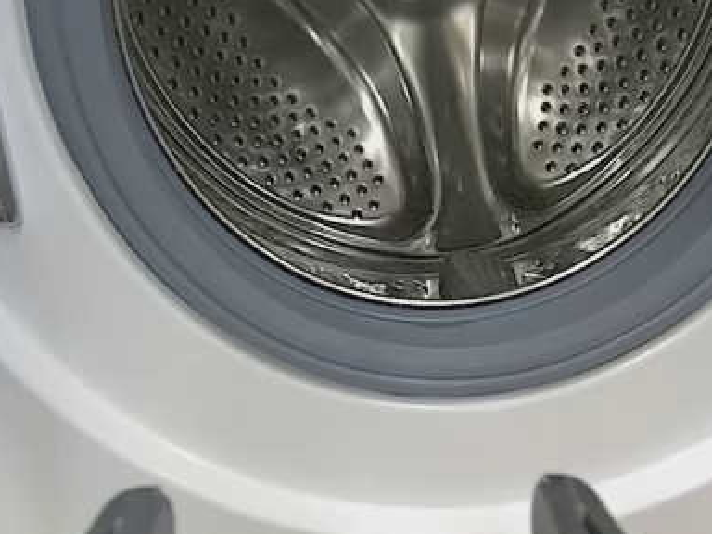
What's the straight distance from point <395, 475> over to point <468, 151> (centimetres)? Roughly 30.4 centimetres.
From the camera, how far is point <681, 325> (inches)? About 15.9 inches from the camera.
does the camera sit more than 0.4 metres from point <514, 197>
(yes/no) yes
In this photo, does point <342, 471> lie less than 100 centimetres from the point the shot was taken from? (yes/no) yes
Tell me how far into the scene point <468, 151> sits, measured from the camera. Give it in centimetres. Point <468, 151> sits about 67.0 centimetres away.
